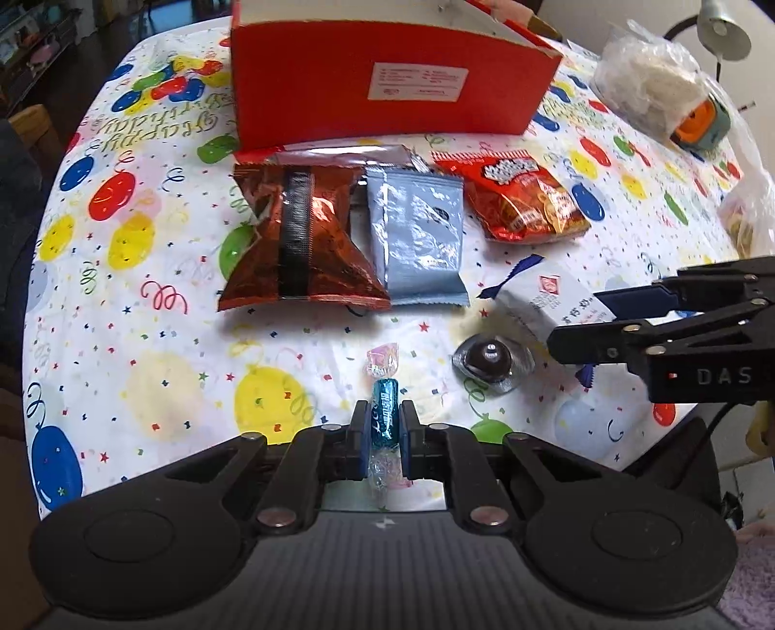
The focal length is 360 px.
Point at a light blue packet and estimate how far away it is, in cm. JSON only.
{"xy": [416, 243], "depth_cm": 20.2}
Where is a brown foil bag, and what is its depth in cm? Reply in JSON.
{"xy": [300, 243], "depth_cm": 16.5}
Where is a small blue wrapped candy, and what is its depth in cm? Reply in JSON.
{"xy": [384, 419], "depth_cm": 14.1}
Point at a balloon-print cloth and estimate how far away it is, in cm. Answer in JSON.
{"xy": [145, 315], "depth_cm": 18.0}
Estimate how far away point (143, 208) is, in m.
0.212
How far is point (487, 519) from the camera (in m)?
0.057
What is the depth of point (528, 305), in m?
0.180
